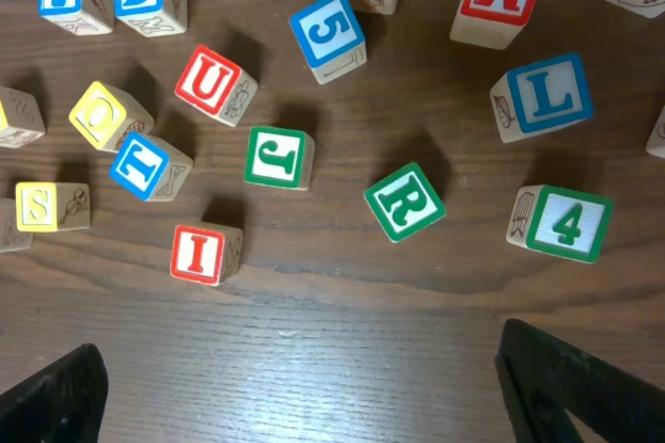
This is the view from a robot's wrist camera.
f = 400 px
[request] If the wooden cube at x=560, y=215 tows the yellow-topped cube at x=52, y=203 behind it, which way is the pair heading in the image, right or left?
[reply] Right
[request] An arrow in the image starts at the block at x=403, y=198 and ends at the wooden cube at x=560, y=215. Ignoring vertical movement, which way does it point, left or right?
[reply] Right
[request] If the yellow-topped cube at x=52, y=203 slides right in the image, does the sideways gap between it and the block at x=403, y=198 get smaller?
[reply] Yes
